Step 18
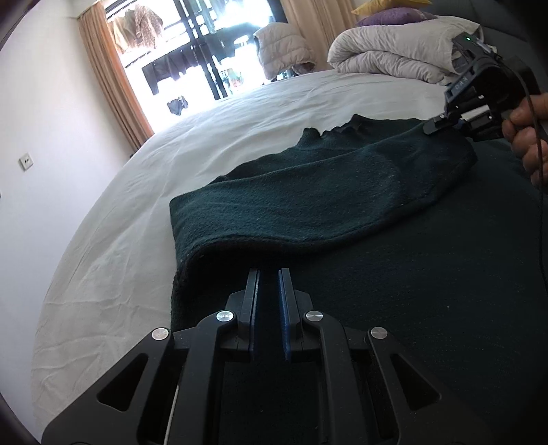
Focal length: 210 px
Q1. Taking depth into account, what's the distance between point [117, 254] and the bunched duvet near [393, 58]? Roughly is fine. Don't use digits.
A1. One hundred twenty-three centimetres

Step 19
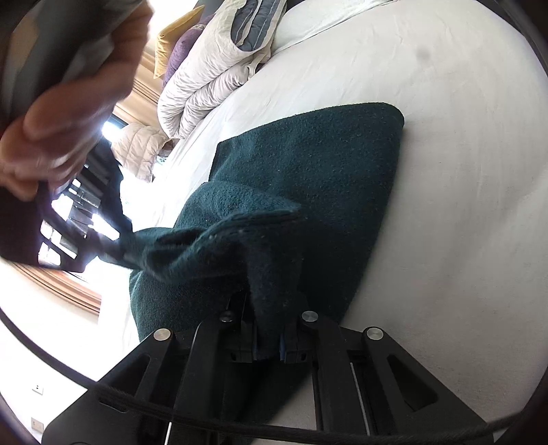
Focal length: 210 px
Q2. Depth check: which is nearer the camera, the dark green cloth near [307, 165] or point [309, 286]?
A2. Point [309, 286]

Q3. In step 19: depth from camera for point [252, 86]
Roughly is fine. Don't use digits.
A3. Fifty centimetres

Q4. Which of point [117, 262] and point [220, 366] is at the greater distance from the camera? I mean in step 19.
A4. Point [117, 262]

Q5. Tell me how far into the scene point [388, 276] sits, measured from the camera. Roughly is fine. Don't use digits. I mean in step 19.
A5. Seven centimetres

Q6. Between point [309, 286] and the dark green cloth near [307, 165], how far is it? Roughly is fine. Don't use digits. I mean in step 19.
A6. Eight centimetres

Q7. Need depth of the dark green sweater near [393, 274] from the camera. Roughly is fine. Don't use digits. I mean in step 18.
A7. Eleven centimetres

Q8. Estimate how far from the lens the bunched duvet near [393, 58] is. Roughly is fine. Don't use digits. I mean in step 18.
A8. Sixty-six centimetres

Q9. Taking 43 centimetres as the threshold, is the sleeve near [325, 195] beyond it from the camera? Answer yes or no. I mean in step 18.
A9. No

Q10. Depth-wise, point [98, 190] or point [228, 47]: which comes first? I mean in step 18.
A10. Point [98, 190]

